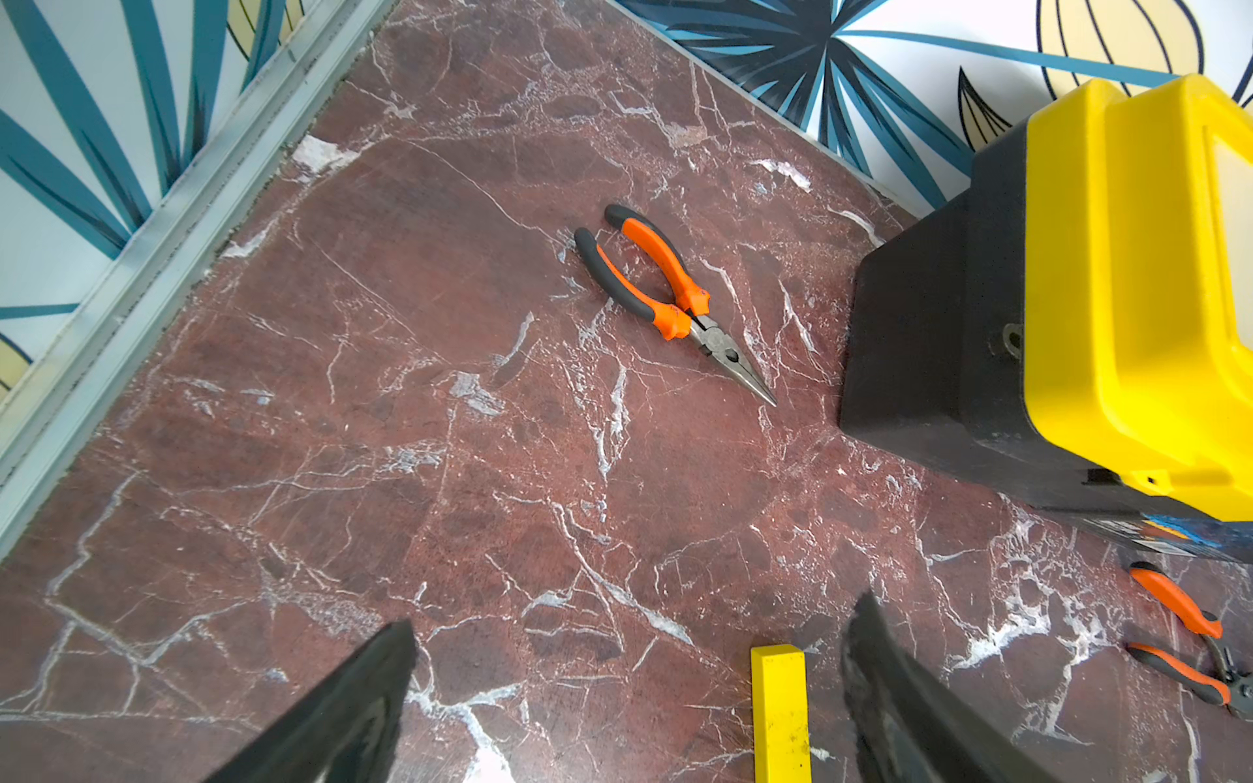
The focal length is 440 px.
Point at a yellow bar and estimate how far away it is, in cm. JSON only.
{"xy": [780, 703], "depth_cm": 25.6}
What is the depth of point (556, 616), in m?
0.24
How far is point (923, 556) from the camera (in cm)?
32.8
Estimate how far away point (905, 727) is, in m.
0.07
